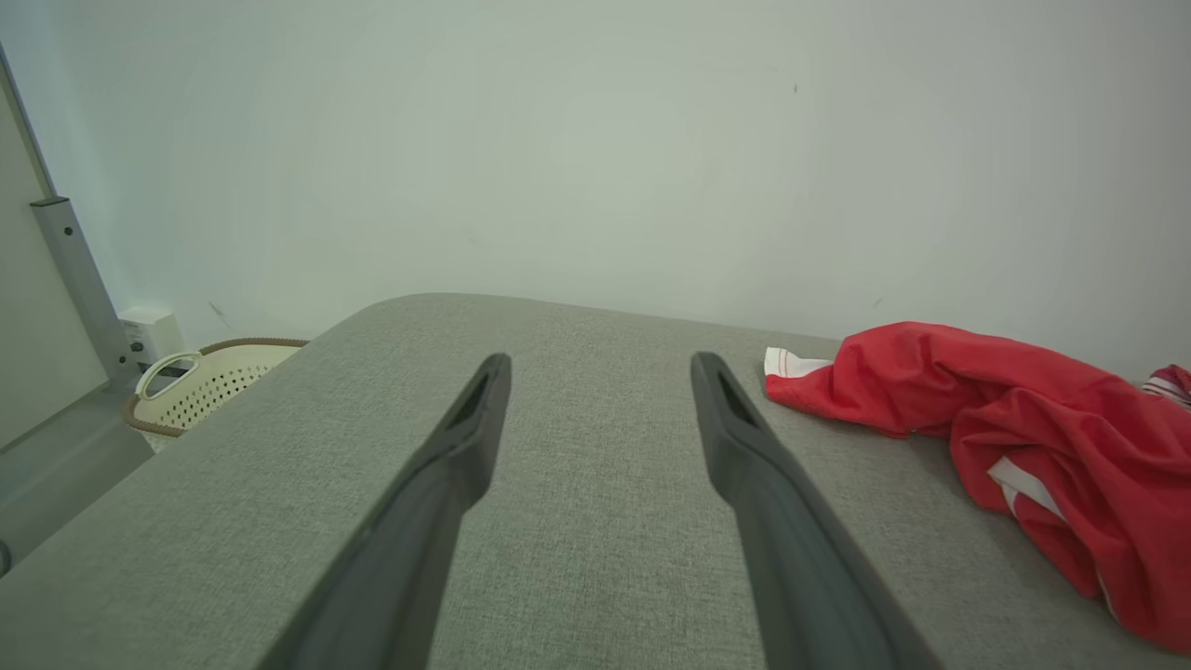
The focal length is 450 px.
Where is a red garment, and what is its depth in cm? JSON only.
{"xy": [1068, 443], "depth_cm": 21.8}
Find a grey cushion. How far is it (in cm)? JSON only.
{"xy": [597, 582], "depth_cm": 20.3}
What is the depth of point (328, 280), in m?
0.673
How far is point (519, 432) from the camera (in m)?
0.281
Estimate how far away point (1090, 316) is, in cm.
56.2
